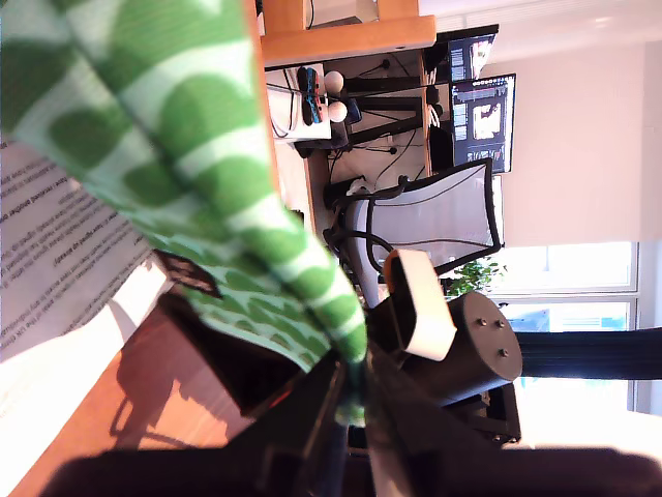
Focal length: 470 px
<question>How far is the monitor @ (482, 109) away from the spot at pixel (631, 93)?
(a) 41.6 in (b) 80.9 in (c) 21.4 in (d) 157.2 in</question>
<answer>a</answer>
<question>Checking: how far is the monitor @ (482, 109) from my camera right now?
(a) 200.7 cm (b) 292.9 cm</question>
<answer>b</answer>
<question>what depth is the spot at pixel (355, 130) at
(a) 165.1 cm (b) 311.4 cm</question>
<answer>b</answer>
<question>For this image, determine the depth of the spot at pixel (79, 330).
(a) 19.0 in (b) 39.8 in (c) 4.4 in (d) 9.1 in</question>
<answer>d</answer>
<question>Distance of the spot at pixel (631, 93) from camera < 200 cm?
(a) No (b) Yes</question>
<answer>a</answer>
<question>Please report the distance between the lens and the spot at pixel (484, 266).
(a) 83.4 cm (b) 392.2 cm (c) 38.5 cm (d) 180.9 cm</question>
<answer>b</answer>
